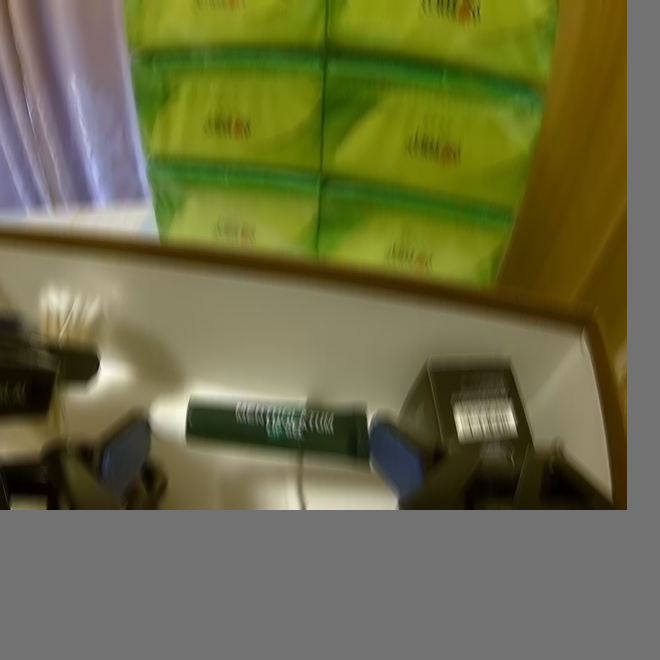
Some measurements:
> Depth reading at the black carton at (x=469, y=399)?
16.5 cm
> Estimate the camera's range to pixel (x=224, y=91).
25.4 cm
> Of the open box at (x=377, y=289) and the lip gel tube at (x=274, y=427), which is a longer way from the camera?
the open box
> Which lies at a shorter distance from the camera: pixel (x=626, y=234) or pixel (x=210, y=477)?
pixel (x=210, y=477)
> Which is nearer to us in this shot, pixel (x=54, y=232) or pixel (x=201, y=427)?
pixel (x=201, y=427)
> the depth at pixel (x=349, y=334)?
18.8 cm
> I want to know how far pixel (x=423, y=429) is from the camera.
17.4 cm
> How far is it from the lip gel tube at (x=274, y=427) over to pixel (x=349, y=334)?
6.9 cm
